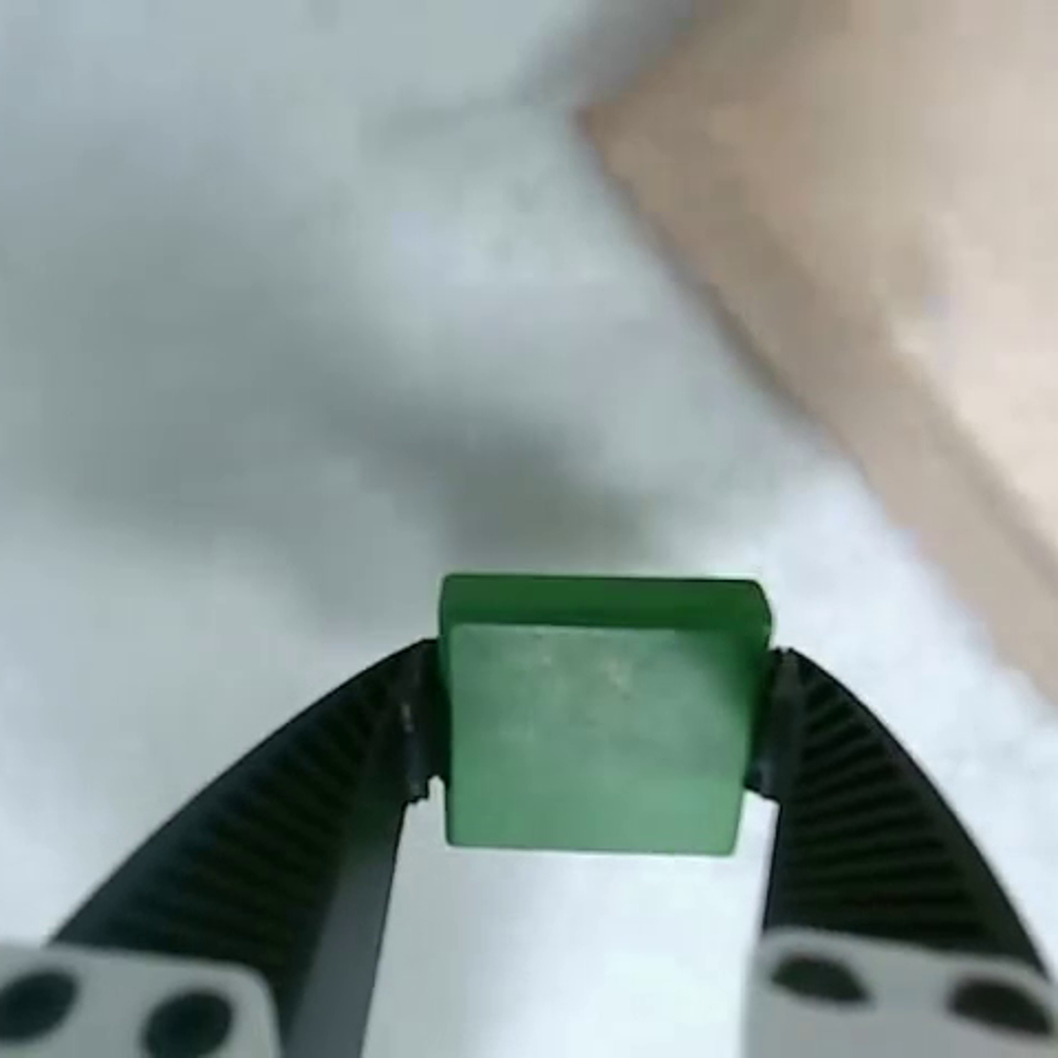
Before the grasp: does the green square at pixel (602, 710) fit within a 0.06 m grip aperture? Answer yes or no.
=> Yes
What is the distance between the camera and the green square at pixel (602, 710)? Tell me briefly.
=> Close to 0.117 m.
